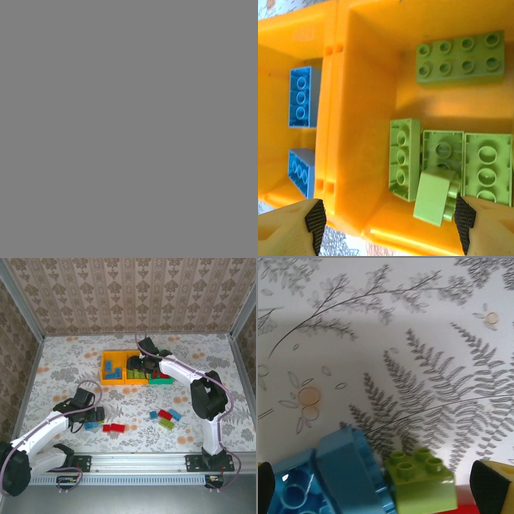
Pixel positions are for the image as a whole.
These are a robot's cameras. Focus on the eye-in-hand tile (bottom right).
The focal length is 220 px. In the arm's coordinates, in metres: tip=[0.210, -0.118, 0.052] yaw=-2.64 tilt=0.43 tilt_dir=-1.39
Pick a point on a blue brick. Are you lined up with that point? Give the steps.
Blue brick: pixel (346, 478)
Where the gripper would land: (368, 462)
Offset right in the image ~ -0.011 m
Offset up in the image ~ -0.007 m
Image right, in the arm's axes = (cos(yaw), sin(yaw)) = (cos(-2.64), sin(-2.64)) = (-0.877, -0.481)
Image up, in the arm's axes = (-sin(yaw), cos(yaw)) = (0.481, -0.877)
Move = offset right * image right + offset up * image up = -0.011 * (-0.877, -0.481) + (-0.007) * (0.481, -0.877) = (0.006, 0.011) m
Target = tip + move = (0.210, -0.118) + (0.006, 0.011) = (0.216, -0.107) m
Distance to move = sqrt(0.006**2 + 0.011**2) = 0.013 m
Lined up (within 0.02 m)? 0.013 < 0.02, so yes
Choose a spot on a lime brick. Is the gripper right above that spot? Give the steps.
Lime brick: pixel (421, 484)
Where the gripper would land: (368, 462)
Offset right in the image ~ 0.029 m
Offset up in the image ~ -0.015 m
Image right, in the arm's axes = (cos(yaw), sin(yaw)) = (cos(-2.64), sin(-2.64)) = (-0.877, -0.481)
Image up, in the arm's axes = (-sin(yaw), cos(yaw)) = (0.481, -0.877)
Move = offset right * image right + offset up * image up = 0.029 * (-0.877, -0.481) + (-0.015) * (0.481, -0.877) = (-0.033, -0.001) m
Target = tip + move = (0.210, -0.118) + (-0.033, -0.001) = (0.177, -0.119) m
Distance to move = sqrt((-0.033)**2 + (-0.001)**2) = 0.033 m
Lined up (within 0.02 m)? 0.033 >= 0.02, so no
